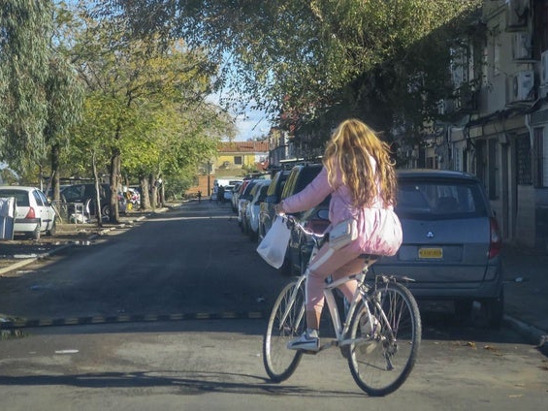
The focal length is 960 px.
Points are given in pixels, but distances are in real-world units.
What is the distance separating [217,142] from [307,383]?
55.2 metres

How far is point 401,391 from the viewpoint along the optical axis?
7.23 m

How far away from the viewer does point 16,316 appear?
1171cm

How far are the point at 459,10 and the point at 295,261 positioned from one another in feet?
28.3

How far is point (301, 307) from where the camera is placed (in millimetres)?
7424

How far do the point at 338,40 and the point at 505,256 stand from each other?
5.59 m

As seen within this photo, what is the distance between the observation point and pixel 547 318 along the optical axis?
1076 cm

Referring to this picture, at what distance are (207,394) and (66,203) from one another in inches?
1387

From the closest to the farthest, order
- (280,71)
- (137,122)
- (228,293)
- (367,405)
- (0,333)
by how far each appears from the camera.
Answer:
1. (367,405)
2. (0,333)
3. (228,293)
4. (280,71)
5. (137,122)

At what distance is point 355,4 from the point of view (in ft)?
57.6

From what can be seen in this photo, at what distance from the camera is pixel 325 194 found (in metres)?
6.97

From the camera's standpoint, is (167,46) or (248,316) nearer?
(248,316)

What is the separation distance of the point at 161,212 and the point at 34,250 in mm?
33793

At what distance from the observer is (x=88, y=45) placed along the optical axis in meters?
33.1

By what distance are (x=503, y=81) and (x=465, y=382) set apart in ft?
56.9

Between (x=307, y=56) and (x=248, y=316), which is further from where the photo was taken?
(x=307, y=56)

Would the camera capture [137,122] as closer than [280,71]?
No

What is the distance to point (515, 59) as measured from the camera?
21.1 meters

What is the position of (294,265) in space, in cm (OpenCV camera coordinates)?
(30, 89, 1430)

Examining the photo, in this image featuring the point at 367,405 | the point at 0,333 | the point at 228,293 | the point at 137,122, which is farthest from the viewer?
the point at 137,122

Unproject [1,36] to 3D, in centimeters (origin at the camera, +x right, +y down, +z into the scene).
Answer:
(-527, -327, 1864)

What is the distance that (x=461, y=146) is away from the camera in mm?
29545

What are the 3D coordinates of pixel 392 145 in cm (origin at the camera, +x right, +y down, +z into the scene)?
(250, -126, 2031)
